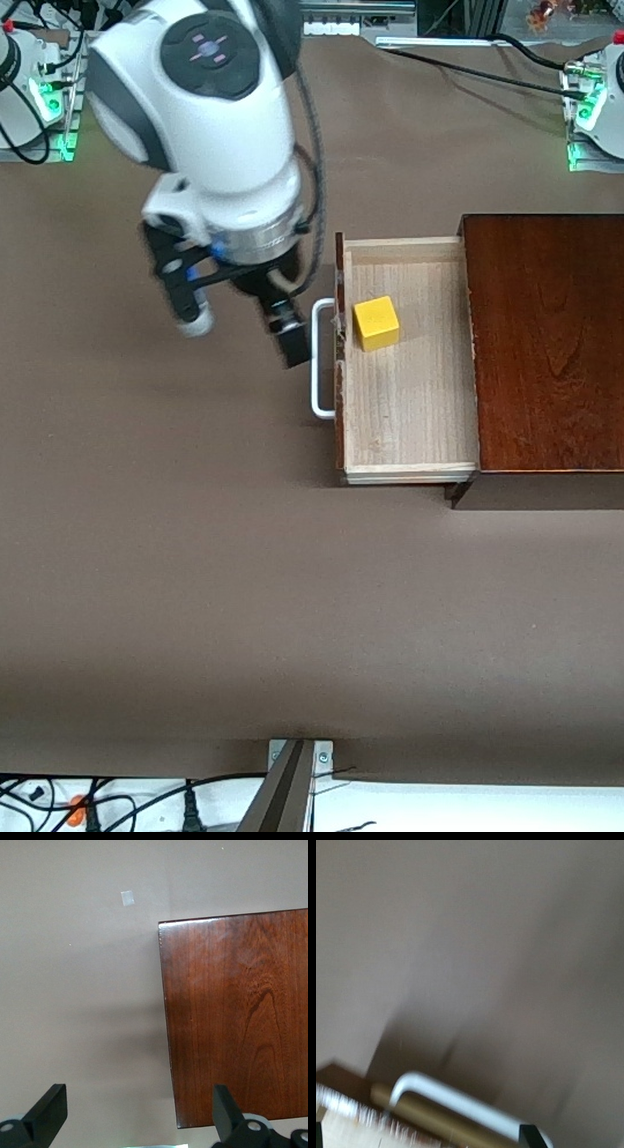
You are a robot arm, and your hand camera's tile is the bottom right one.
### How far are the gripper fingertips from the handle at column 457, row 1100? Reply in plain English.
The gap between the jaw tips and the handle at column 457, row 1100 is about 15.5 centimetres.

